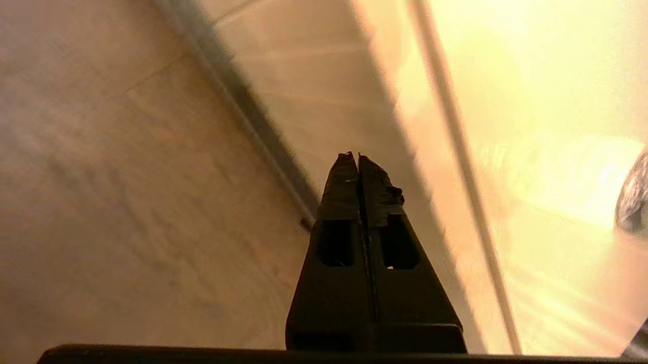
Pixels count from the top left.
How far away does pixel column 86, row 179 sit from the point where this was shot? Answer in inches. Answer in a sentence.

The depth is 16.9 inches.

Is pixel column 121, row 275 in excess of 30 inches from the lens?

no

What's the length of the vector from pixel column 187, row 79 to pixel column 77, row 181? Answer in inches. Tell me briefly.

Looks like 7.8 inches.

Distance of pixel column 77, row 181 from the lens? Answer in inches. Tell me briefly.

16.7 inches or so.

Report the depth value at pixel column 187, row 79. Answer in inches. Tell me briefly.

18.1 inches, roughly.

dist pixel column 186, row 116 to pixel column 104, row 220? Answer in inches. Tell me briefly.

Approximately 7.3 inches.

